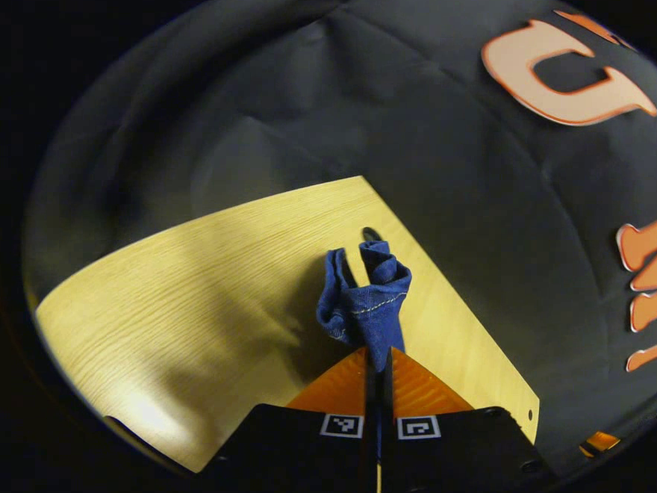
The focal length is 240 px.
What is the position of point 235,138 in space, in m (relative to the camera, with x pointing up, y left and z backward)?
(0.304, 0.251, -0.521)

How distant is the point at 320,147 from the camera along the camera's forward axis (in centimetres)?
49.7

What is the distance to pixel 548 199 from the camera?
0.924ft

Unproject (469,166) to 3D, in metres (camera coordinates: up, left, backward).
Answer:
(0.167, -0.242, -0.347)

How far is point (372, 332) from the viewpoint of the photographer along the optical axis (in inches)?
4.88

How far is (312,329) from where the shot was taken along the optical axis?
9.50 inches

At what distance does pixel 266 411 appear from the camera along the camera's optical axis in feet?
0.217

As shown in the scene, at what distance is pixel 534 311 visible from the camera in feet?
1.280

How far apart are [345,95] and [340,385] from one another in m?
0.512

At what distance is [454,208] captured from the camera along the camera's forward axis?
410 mm

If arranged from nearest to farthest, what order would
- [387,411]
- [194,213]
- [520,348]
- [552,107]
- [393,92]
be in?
[387,411], [552,107], [393,92], [520,348], [194,213]

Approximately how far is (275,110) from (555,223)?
648mm

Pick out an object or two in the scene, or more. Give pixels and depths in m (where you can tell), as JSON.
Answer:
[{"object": "black cloth wall", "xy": [471, 201], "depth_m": 0.379}, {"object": "pale wooden bench", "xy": [202, 276]}, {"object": "jeans", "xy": [365, 298]}]

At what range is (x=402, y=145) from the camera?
40.1 centimetres

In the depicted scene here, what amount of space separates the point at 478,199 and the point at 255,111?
536mm

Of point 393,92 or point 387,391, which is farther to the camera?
point 393,92

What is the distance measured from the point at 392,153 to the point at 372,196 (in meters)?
0.112

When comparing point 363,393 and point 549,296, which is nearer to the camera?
point 363,393
